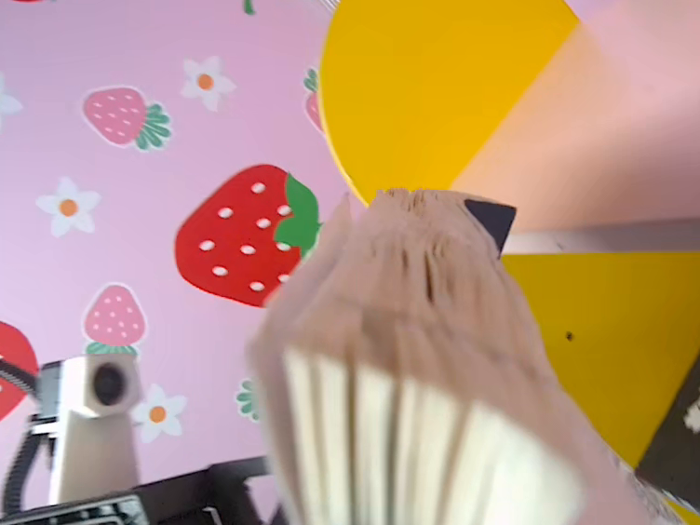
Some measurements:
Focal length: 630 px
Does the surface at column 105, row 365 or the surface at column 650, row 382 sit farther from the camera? The surface at column 650, row 382.
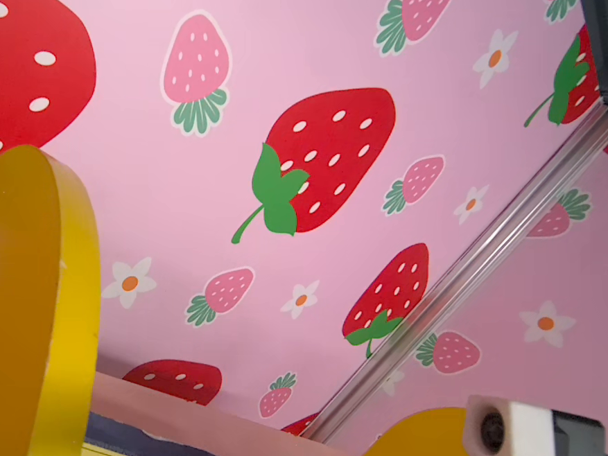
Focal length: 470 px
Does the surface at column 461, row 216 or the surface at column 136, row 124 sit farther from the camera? The surface at column 461, row 216.
